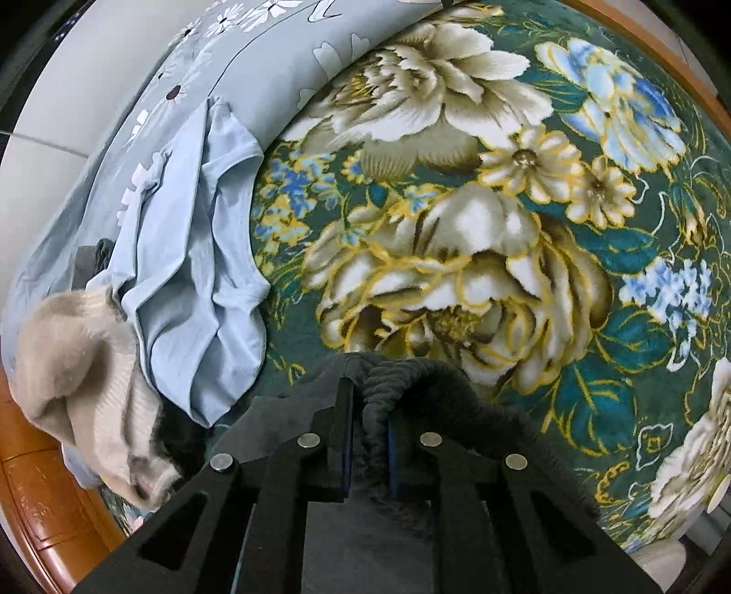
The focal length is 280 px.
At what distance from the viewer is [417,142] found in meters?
0.198

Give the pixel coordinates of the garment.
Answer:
[393,379]

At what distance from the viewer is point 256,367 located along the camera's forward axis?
0.234m

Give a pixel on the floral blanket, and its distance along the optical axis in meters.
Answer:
(594, 411), 0.147 meters

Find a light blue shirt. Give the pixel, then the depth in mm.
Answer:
(196,274), 231 mm

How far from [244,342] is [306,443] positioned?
7.09 inches

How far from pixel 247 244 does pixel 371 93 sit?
7.52 inches

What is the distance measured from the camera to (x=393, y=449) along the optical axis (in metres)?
0.074

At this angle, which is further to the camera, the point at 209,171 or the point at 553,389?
the point at 209,171

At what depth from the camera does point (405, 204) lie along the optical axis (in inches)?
7.93

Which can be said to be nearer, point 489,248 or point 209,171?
point 489,248

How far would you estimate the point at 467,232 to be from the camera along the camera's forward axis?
0.186 m

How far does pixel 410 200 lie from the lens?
200 millimetres

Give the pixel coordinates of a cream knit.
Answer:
(77,361)

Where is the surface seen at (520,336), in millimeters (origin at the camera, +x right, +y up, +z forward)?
(106, -15, 171)

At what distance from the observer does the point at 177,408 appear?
0.744 feet

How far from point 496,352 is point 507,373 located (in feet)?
0.056

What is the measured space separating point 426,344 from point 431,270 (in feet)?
0.170

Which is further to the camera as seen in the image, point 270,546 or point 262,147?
point 262,147

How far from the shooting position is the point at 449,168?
0.190 meters

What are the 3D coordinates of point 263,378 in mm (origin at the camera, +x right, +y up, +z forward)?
(-92, -59, 241)
